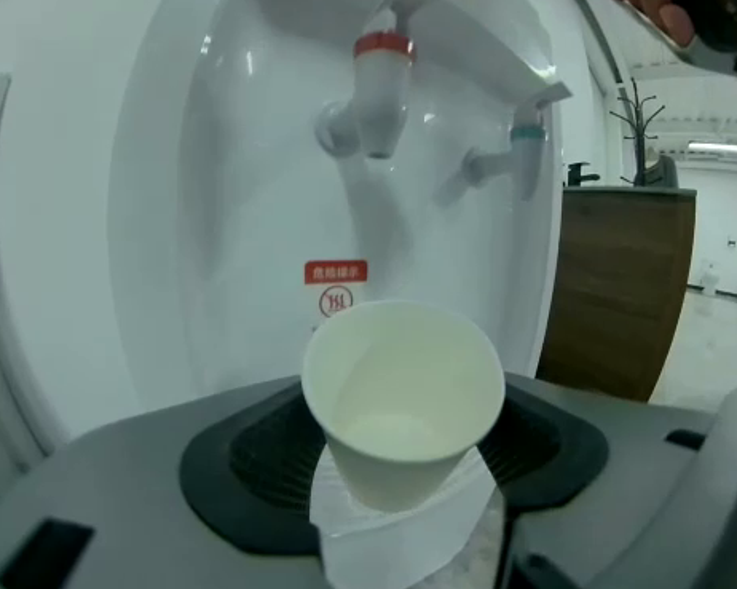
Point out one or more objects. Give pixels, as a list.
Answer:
- cup (402,403)
- red tap (375,99)
- blue tap (514,147)

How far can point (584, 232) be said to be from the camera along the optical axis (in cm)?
47.5

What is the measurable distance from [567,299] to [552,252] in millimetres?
559

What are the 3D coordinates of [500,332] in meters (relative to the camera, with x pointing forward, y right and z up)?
(0.204, 0.121, -0.038)

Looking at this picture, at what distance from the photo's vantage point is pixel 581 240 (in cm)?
48.8

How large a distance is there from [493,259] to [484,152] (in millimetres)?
90

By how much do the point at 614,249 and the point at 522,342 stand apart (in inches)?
21.26

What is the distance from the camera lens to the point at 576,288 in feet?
1.722

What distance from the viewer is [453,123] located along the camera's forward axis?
13.8 centimetres

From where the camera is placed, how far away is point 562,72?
640 mm

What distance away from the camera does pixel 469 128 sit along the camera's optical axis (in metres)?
0.144

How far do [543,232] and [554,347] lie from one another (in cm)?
64.4

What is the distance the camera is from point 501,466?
6.6cm

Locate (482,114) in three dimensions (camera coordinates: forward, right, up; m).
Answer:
(0.144, 0.087, 0.141)

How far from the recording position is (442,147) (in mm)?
140
